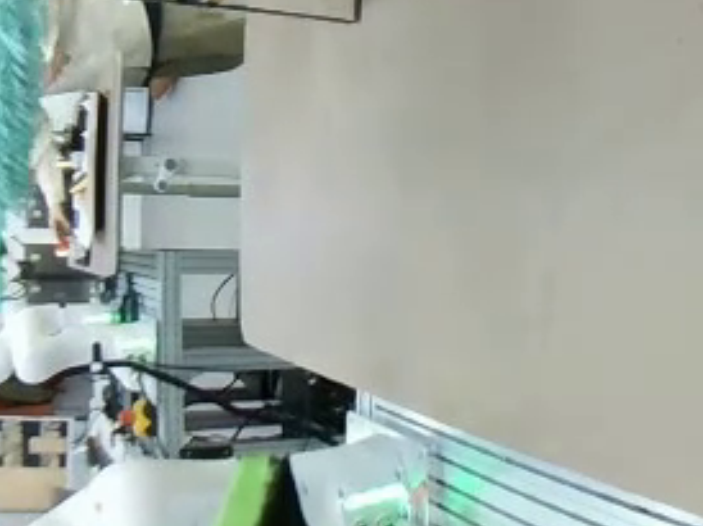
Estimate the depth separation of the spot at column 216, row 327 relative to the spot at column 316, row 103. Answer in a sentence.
My estimate is 2046 mm.

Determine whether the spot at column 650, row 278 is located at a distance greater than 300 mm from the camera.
yes

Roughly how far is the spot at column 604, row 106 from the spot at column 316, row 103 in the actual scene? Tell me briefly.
Estimated: 515 mm.

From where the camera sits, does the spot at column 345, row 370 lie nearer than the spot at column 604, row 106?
no

